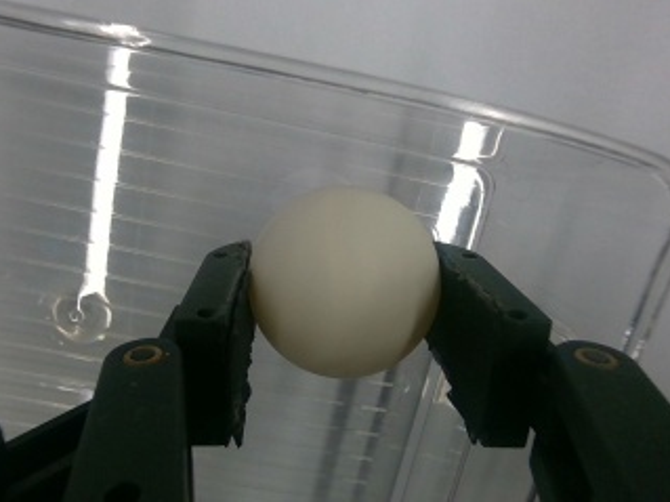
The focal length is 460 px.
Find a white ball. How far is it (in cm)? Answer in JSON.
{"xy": [345, 267], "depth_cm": 7.6}
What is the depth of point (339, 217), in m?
0.081
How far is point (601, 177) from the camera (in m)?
0.156
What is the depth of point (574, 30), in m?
0.145
